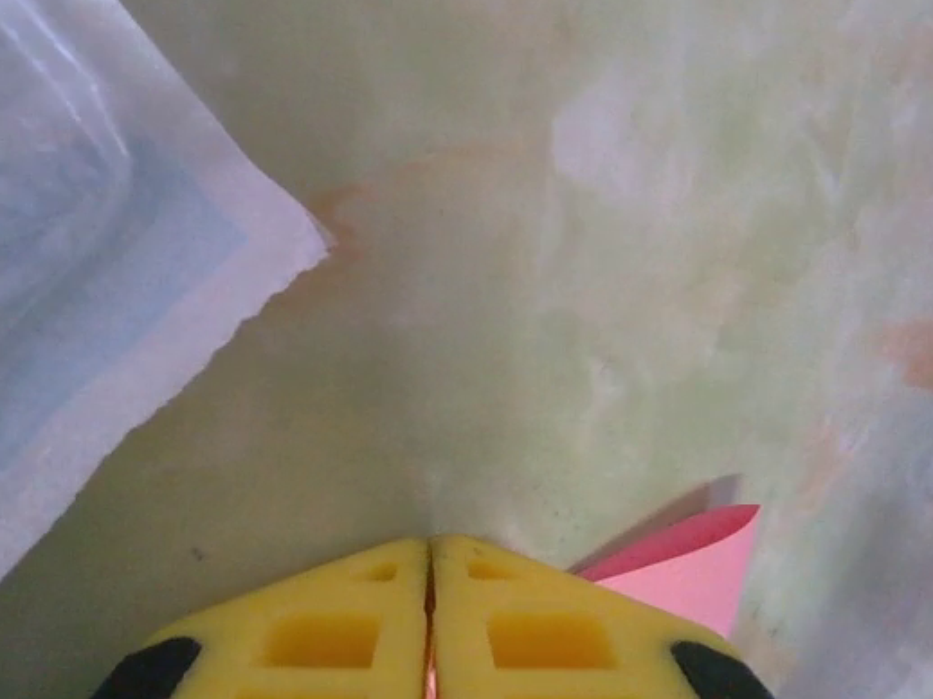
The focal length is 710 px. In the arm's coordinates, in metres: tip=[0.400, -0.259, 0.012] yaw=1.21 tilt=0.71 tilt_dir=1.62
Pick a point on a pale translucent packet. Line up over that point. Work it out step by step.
Pale translucent packet: pixel (8, 285)
Where the gripper would land: (429, 523)
Offset right in the image ≈ -0.046 m
Offset up in the image ≈ 0.040 m
Image right, in the arm's axes = (cos(yaw), sin(yaw)) = (cos(1.21), sin(1.21)) = (0.353, 0.936)
Image up, in the arm's axes = (-sin(yaw), cos(yaw)) = (-0.936, 0.353)
Move = offset right × image right + offset up × image up = -0.046 × (0.353, 0.936) + 0.040 × (-0.936, 0.353) = (-0.054, -0.029) m
New position = tip + move = (0.400, -0.259) + (-0.054, -0.029) = (0.346, -0.288) m
Length of the move = √((-0.054)² + (-0.029)²) = 0.061 m
Lined up already (within 0.02 m)? 0.061 ≥ 0.02, so no
